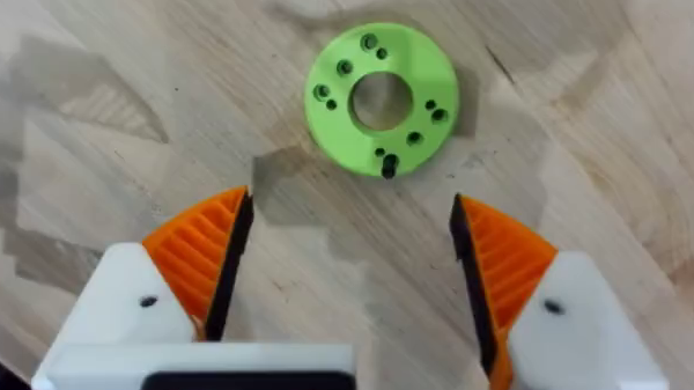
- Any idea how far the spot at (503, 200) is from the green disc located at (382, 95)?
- 10.6 cm
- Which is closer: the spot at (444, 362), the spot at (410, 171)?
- the spot at (410, 171)
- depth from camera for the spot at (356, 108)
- 26.3 cm
